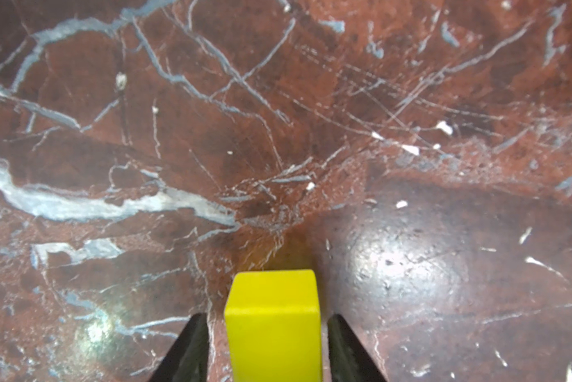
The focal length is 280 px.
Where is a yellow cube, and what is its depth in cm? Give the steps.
Position in the image: (273, 318)
Edges: (227, 333), (321, 329)
Apparent span = sqrt((321 - 227)^2 + (333 - 329)^2) = 94 px
Real span: about 2.8 cm
Depth = focal length * real span / apparent span = 280 * 2.8 / 94 = 8.3 cm
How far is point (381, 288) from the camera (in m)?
0.100
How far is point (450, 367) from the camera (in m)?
0.107
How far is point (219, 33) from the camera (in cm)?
8.3
